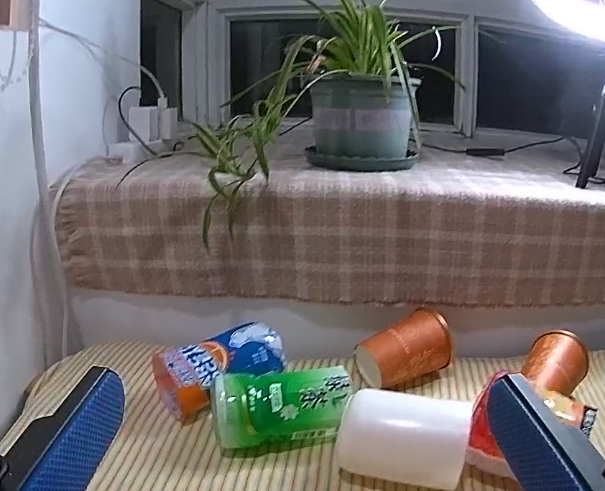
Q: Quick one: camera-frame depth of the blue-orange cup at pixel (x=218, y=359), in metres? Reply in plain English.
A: The camera depth at the blue-orange cup at pixel (x=218, y=359) is 0.389 meters.
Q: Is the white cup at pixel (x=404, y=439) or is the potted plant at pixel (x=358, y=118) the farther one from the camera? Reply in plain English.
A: Seen from the camera, of the white cup at pixel (x=404, y=439) and the potted plant at pixel (x=358, y=118) the further one is the potted plant.
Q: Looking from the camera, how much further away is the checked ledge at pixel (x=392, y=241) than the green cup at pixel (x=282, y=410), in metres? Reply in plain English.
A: Relative to the green cup at pixel (x=282, y=410), the checked ledge at pixel (x=392, y=241) is further back by 0.121 meters.
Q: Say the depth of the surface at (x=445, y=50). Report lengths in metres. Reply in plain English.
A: The distance between the lens and the surface at (x=445, y=50) is 1.083 meters.
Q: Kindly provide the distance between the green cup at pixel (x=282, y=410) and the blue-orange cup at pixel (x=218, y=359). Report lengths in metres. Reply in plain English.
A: The distance from the green cup at pixel (x=282, y=410) to the blue-orange cup at pixel (x=218, y=359) is 0.085 meters.
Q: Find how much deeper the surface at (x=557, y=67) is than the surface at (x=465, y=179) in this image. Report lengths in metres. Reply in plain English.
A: The depth gap between the surface at (x=465, y=179) and the farther surface at (x=557, y=67) is 0.567 meters.
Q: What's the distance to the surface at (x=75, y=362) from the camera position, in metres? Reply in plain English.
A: The distance between the lens and the surface at (x=75, y=362) is 0.463 meters.
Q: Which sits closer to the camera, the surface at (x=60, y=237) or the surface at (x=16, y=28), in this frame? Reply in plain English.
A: Depth-wise, of the surface at (x=60, y=237) and the surface at (x=16, y=28), the nearer is the surface at (x=16, y=28).
